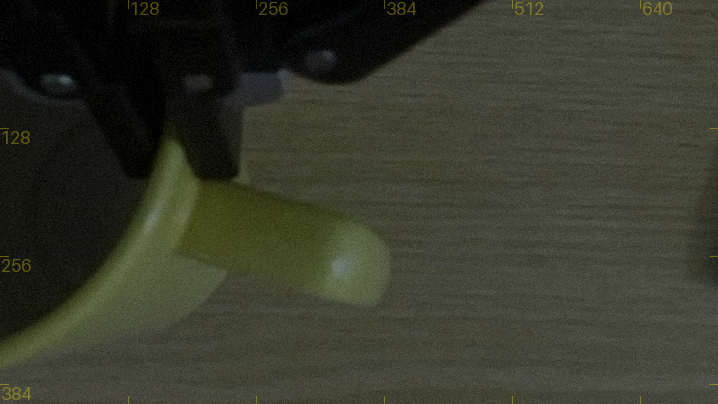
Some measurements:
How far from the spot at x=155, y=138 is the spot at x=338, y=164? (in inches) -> The spot at x=338, y=164 and the spot at x=155, y=138 are 5.0 inches apart.
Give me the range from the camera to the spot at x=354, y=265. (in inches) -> In camera coordinates, the spot at x=354, y=265 has a depth of 6.9 inches.
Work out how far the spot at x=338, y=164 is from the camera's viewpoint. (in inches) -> The spot at x=338, y=164 lies at roughly 10.9 inches from the camera.
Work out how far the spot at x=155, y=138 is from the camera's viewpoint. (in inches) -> The camera sees the spot at x=155, y=138 at a depth of 6.1 inches.
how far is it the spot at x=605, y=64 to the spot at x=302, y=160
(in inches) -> The straight-line distance between the spot at x=605, y=64 and the spot at x=302, y=160 is 3.9 inches.
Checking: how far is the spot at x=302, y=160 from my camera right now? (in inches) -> In camera coordinates, the spot at x=302, y=160 has a depth of 11.0 inches.
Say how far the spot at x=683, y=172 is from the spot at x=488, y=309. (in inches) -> In the real scene, the spot at x=683, y=172 and the spot at x=488, y=309 are separated by 2.8 inches, point to point.
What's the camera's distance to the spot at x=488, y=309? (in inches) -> The distance from the camera to the spot at x=488, y=309 is 10.5 inches.
